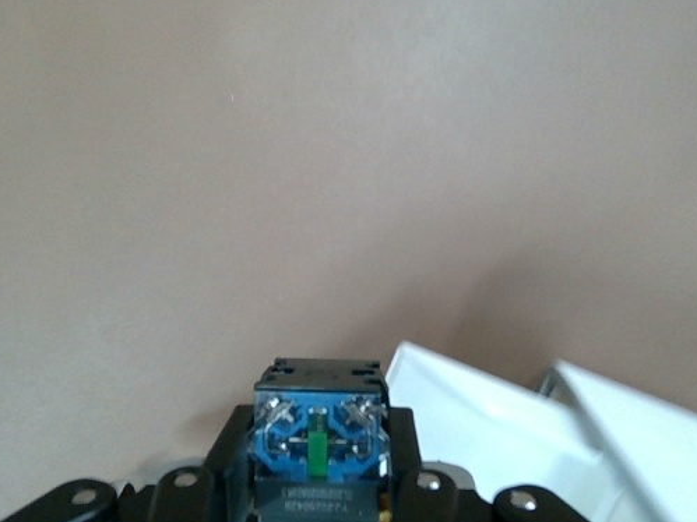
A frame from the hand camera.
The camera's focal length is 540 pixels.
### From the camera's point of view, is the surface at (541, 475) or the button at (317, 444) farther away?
The surface at (541, 475).

